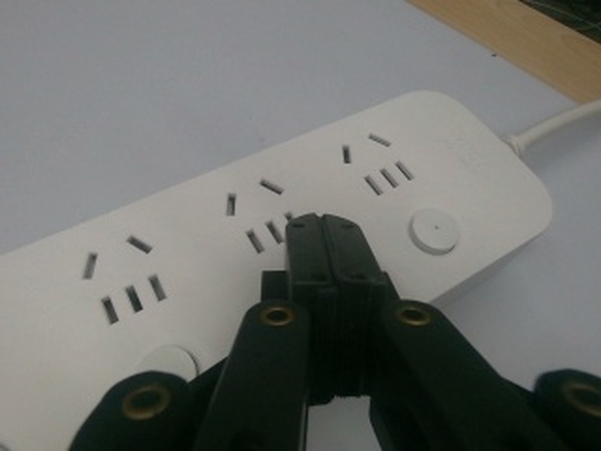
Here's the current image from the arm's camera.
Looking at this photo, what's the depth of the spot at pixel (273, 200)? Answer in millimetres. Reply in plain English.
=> The distance from the camera to the spot at pixel (273, 200) is 120 mm.
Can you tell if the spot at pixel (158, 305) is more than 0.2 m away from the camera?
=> nope
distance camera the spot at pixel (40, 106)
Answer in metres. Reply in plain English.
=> Looking through the camera, the spot at pixel (40, 106) is about 0.168 m away.
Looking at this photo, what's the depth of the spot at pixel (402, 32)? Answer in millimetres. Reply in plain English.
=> Along the camera's viewing axis, the spot at pixel (402, 32) is 220 mm out.
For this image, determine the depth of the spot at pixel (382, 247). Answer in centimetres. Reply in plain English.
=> The spot at pixel (382, 247) lies at roughly 11.7 cm from the camera.
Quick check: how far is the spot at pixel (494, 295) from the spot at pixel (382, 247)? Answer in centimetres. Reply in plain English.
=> The straight-line distance between the spot at pixel (494, 295) and the spot at pixel (382, 247) is 6.0 cm.
